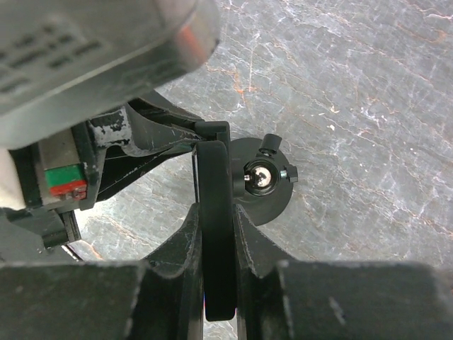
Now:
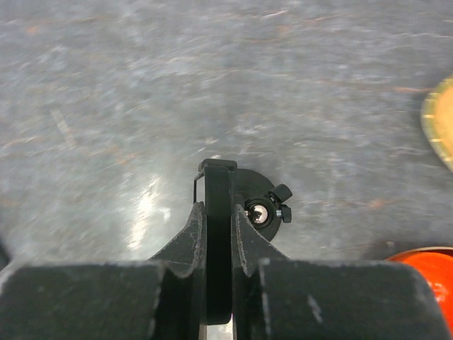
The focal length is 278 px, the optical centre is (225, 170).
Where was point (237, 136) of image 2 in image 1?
[360, 117]
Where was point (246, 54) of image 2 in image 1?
[398, 43]
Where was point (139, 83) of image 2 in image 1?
[286, 21]
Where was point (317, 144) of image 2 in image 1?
[428, 158]
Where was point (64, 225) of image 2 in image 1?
hidden
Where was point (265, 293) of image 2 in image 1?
on the gripper
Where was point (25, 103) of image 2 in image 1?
out of view
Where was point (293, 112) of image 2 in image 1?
[418, 118]
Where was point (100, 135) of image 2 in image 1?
[227, 54]
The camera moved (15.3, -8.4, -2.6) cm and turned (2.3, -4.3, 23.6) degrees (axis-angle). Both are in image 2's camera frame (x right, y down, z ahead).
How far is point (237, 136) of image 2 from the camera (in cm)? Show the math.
Match in image 1: (360, 117)
Lens distortion: small
With the camera's turn undone = (360, 117) rotated by (-2.3, 4.3, -23.6) degrees = (353, 71)
Disparity in x = 353 - 237 = 116 px
Pixels from centre = 353 - 225 = 128 px
Depth = (focal length * move right - pixels from centre * move ahead) / disparity = (278 * 15.3 - 128 * (-2.6)) / 116 = (4253.4 - (-332.8)) / 116 = 4586.2 / 116 = 39.5 cm
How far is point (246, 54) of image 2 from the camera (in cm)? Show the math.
Match in image 1: (398, 43)
Lens distortion: small
With the camera's turn undone = (398, 43) rotated by (-2.3, 4.3, -23.6) degrees = (358, -13)
Disparity in x = 358 - 246 = 112 px
Pixels from centre = 358 - 225 = 133 px
Depth = (focal length * move right - pixels from centre * move ahead) / disparity = (278 * 15.3 - 133 * (-2.6)) / 112 = (4253.4 - (-345.8)) / 112 = 4599.2 / 112 = 41.1 cm
